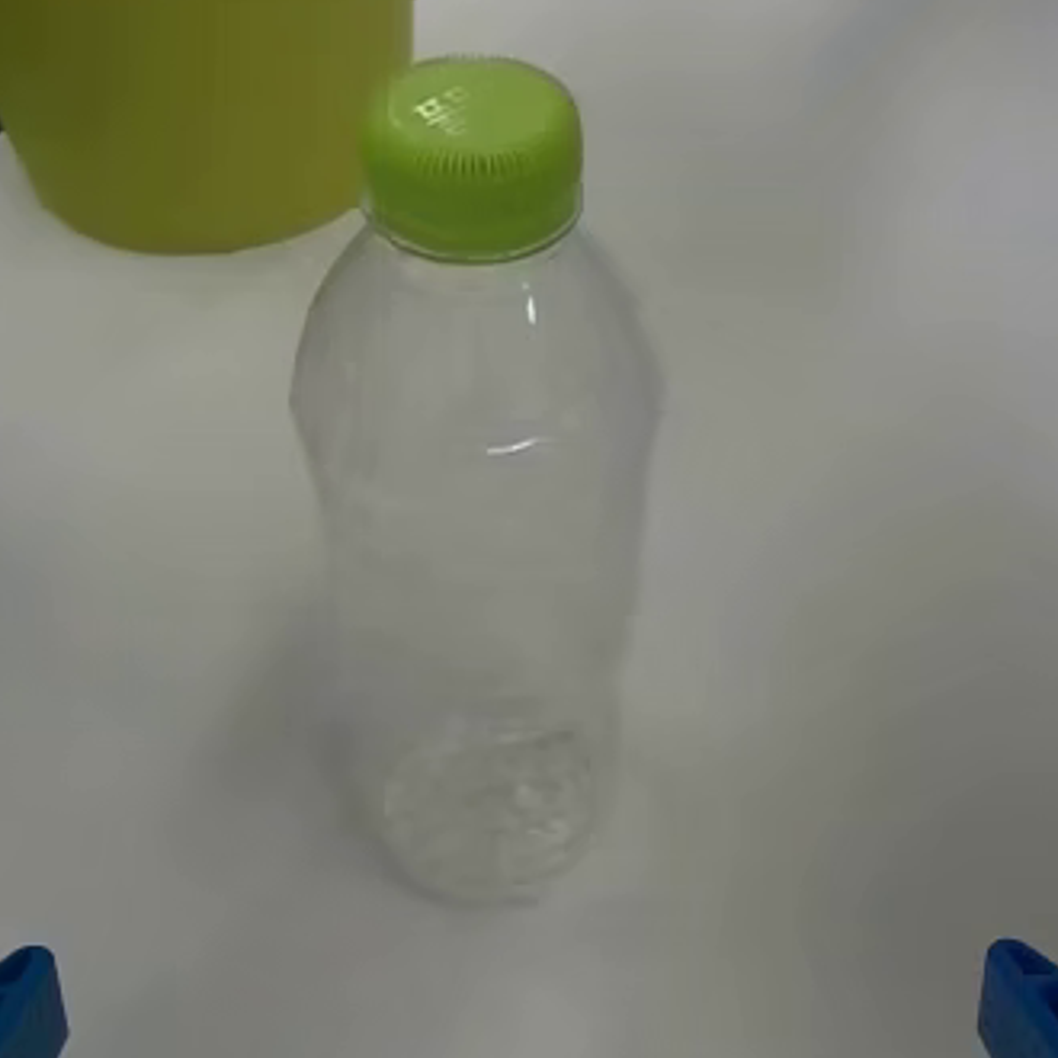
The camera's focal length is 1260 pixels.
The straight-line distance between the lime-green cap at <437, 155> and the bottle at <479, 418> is 4.0 cm.
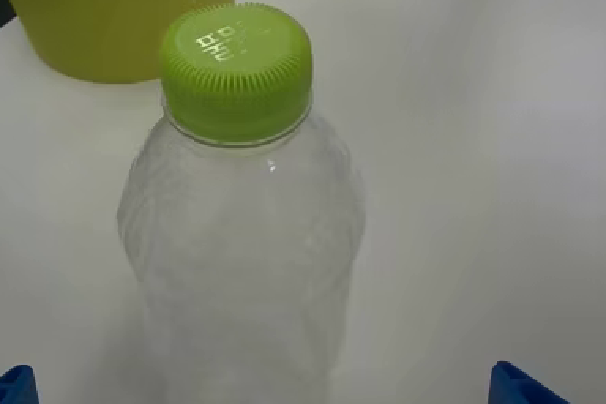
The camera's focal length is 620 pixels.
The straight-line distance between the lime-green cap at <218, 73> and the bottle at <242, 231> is 3.7 cm.
